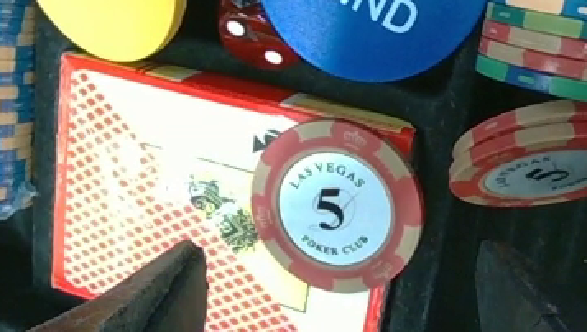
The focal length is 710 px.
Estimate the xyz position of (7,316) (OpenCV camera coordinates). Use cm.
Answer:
(-7.5, 4.0, 19.6)

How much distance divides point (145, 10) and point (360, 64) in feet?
0.162

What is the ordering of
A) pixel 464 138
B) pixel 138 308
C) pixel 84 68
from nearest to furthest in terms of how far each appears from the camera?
pixel 138 308 → pixel 464 138 → pixel 84 68

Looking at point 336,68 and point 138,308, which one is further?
point 336,68

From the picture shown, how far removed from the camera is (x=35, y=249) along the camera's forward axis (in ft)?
0.664

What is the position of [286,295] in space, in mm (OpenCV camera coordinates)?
(-1, 31, 170)

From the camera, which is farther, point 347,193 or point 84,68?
point 84,68

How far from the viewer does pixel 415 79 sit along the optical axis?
0.151m

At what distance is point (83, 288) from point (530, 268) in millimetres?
124

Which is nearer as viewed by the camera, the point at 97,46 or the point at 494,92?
the point at 494,92

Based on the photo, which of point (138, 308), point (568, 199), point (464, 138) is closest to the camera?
point (138, 308)

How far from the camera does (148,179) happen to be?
0.582 feet

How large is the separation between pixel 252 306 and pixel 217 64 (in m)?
0.059

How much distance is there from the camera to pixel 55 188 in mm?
193

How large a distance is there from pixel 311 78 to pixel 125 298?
7.2 cm

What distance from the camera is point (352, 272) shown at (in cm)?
15.9

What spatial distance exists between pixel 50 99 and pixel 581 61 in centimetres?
13.1

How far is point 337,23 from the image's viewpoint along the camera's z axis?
144 millimetres

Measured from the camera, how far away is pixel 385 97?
15.4cm

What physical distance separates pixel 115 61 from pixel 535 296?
11.4 cm

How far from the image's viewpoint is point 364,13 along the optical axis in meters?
0.142

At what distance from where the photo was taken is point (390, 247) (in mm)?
154

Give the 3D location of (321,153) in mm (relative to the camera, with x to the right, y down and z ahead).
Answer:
(6, -3, 154)
